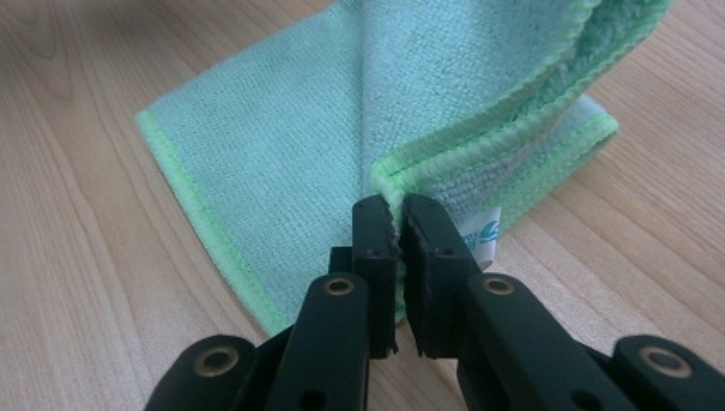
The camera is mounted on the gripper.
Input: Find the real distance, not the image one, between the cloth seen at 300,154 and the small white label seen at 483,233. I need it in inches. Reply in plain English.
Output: ~2.5 inches
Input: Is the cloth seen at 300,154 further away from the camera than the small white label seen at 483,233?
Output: Yep
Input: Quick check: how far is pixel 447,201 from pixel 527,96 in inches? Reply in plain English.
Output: Best guess: 1.3 inches.
